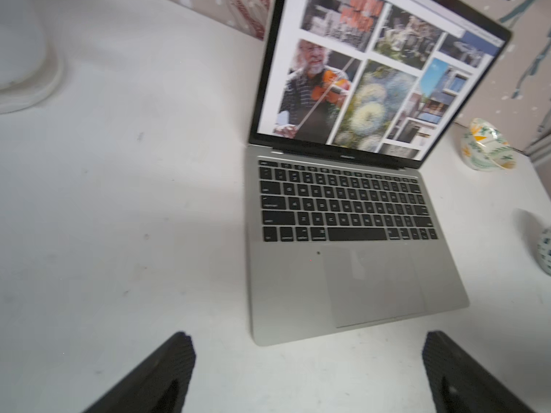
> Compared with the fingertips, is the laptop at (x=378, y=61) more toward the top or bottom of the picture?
Top.
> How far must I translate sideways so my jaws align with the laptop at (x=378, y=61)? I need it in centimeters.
Right by 7.9 cm.
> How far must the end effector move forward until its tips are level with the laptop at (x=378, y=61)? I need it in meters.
0.260 m.
